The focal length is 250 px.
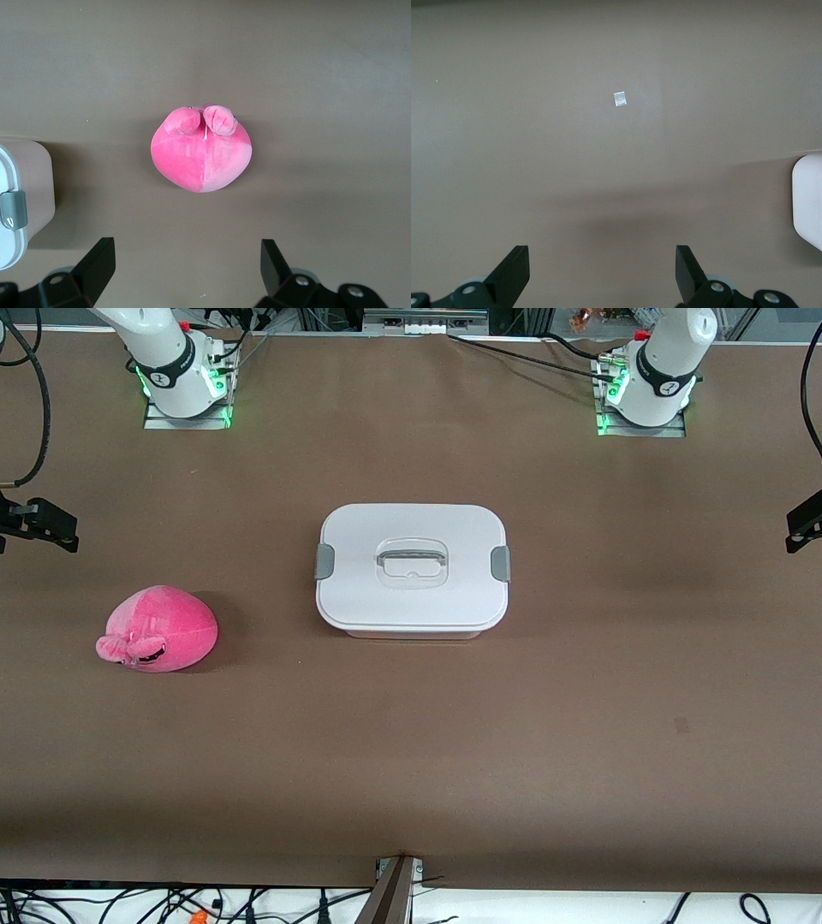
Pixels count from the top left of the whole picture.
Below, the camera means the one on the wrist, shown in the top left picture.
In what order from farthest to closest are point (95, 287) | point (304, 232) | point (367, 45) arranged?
1. point (304, 232)
2. point (367, 45)
3. point (95, 287)

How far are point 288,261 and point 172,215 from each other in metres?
0.301

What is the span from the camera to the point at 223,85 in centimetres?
52.4

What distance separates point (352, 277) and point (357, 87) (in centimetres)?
45.5

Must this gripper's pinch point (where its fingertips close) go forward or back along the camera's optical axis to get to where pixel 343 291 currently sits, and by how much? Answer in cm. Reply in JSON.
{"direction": "back", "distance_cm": 6.6}

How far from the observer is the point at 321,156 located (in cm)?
55.1

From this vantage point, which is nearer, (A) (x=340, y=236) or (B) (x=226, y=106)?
(B) (x=226, y=106)

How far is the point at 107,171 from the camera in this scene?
558 millimetres

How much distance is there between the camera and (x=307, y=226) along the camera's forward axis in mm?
581

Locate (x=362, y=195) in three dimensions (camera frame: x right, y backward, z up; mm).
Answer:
(358, -567, -93)

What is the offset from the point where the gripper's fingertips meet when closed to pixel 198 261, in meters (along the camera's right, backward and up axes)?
(-0.011, -0.435, -0.198)

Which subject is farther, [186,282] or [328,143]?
[186,282]

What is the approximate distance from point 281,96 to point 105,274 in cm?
48.6

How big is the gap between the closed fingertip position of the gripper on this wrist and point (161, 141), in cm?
29.6

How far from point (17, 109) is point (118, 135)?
0.741ft

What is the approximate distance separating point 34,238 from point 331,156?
2.354ft

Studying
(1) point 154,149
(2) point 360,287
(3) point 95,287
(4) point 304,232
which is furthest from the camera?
(4) point 304,232

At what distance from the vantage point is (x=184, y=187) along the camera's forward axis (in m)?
0.458

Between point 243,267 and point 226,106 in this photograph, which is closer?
point 226,106

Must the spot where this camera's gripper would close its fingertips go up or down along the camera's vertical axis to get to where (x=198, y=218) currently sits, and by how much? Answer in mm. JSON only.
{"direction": "down", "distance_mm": 90}

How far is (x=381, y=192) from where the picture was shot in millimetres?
566

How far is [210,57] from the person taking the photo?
1.685 ft

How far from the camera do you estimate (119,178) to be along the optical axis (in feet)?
1.841

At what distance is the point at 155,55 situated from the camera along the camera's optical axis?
20.20 inches

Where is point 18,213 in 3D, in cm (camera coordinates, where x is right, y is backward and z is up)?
(-31.7, -41.4, -9.8)

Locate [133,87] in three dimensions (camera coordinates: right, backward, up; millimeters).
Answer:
(-155, -525, 143)

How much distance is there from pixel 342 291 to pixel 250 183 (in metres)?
0.467
